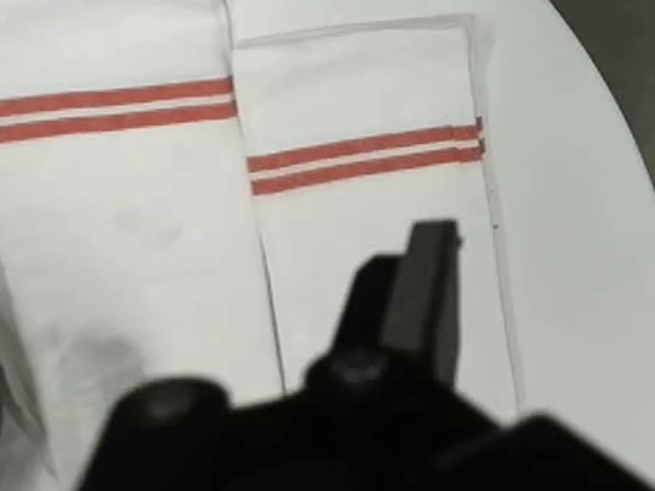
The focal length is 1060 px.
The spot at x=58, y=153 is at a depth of 64 centimeters.
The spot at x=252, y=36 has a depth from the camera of 63 centimeters.
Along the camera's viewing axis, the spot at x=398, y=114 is 65 centimeters out.
